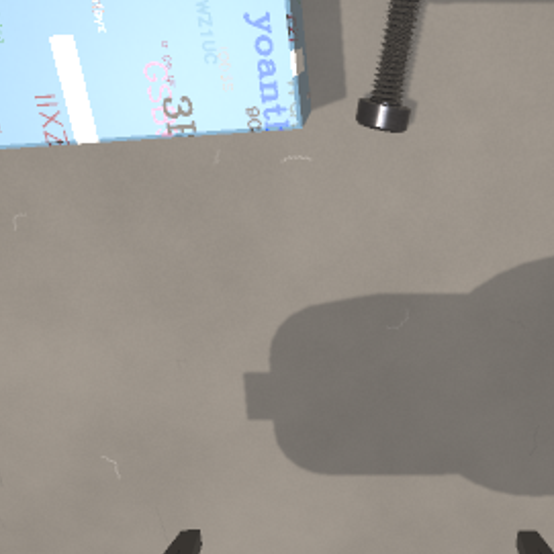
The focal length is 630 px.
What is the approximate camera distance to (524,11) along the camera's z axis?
14.2cm

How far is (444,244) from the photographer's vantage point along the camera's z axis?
163 mm

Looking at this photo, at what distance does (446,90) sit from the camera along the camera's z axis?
0.150 meters

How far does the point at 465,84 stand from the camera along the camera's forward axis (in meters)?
0.149

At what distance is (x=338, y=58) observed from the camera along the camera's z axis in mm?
151

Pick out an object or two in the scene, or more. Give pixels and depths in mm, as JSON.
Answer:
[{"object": "bolt", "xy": [393, 60], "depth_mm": 141}]

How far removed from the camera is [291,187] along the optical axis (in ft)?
0.533

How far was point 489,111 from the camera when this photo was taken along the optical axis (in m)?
0.150

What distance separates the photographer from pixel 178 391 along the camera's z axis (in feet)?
0.614
